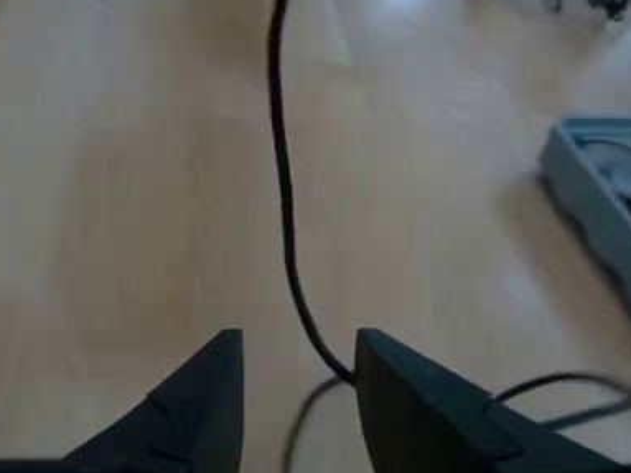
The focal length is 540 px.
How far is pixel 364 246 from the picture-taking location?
0.206 m

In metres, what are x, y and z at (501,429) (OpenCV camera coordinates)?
(0.022, 0.024, 0.067)

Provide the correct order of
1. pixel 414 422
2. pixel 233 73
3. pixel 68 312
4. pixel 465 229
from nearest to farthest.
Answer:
pixel 414 422
pixel 68 312
pixel 465 229
pixel 233 73

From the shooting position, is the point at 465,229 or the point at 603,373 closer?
the point at 603,373

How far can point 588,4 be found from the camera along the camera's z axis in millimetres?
412

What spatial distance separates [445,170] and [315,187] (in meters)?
0.066

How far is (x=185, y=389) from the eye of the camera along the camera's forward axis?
7.4 cm

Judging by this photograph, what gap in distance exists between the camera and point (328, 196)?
0.218 meters

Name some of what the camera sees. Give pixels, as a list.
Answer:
- cords [284, 192]

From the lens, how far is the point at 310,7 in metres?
0.312

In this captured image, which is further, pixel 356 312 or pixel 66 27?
pixel 66 27

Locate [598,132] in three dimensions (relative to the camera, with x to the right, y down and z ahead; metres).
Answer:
(0.129, -0.047, 0.266)

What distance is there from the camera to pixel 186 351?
15.8 centimetres

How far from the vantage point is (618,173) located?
0.253 m

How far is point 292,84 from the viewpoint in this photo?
25.9 cm

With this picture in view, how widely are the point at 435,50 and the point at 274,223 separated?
0.176 metres

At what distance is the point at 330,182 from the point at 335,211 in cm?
1.6

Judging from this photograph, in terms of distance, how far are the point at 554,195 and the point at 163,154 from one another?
17.6cm
